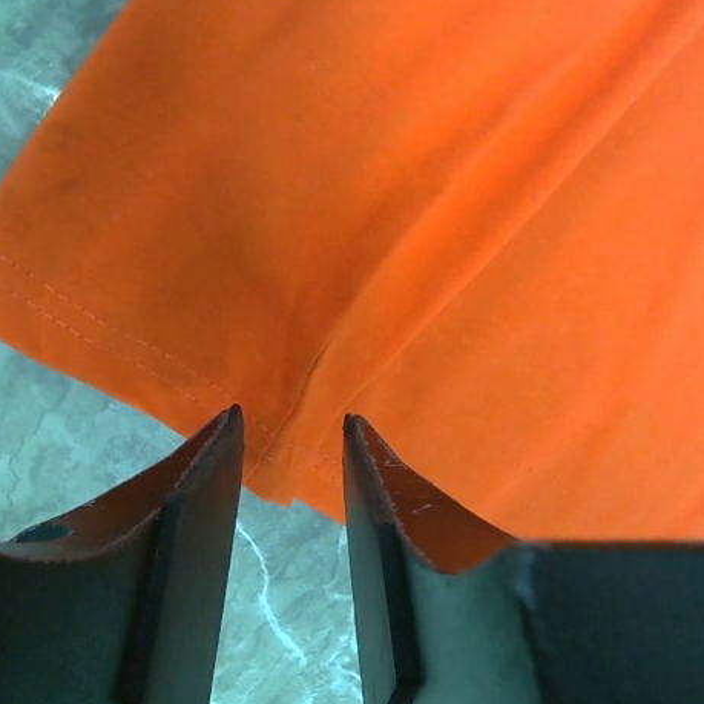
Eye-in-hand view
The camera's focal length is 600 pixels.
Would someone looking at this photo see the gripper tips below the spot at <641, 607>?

No

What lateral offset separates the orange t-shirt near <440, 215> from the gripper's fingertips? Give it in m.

0.040 m right

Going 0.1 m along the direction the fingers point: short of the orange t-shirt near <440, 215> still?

No

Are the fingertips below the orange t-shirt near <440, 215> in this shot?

Yes

